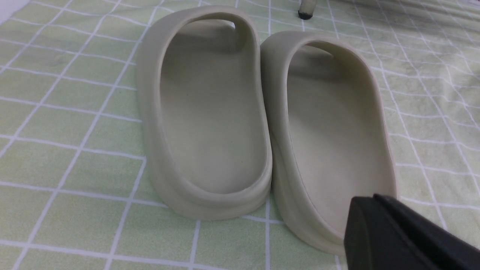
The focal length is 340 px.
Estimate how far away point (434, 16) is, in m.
0.59
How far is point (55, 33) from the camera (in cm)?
35.5
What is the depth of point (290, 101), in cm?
31.1
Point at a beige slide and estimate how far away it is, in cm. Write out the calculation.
Position in the image: (334, 162)
Edge pixels: (319, 34), (341, 254)
Size in the image = sqrt((341 - 319)^2 + (254 - 34)^2) = 221 px
True size: about 16.8 cm
Distance = focal length * true size / size in the image = 340 * 16.8 / 221 = 25.8 cm
